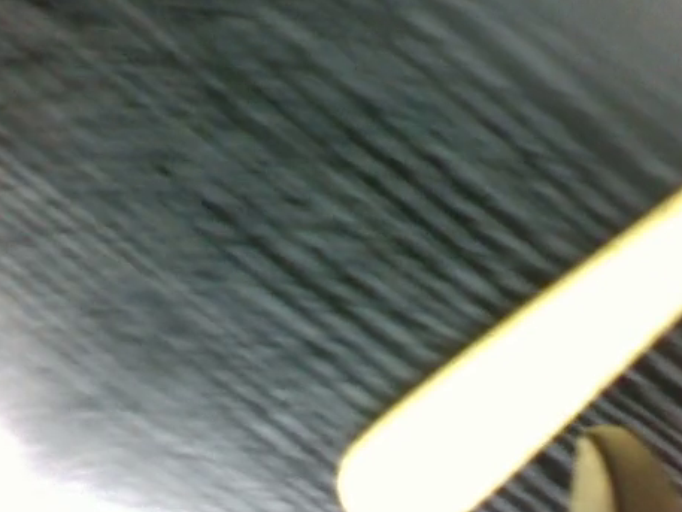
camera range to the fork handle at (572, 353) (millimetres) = 175
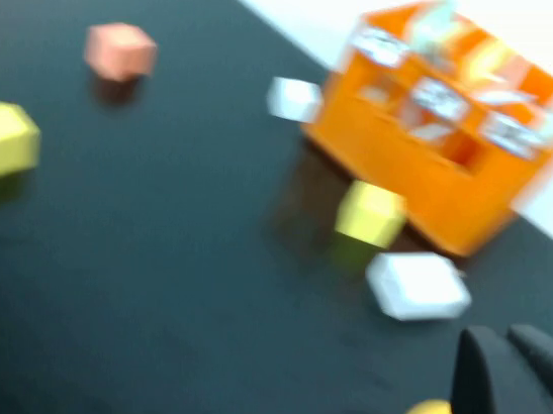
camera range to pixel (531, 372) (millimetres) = 97
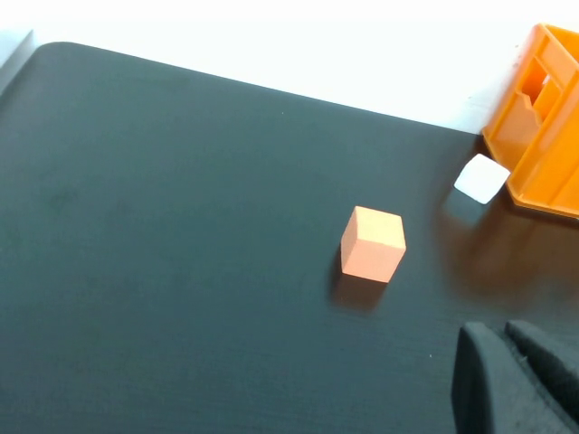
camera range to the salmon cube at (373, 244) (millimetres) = 397
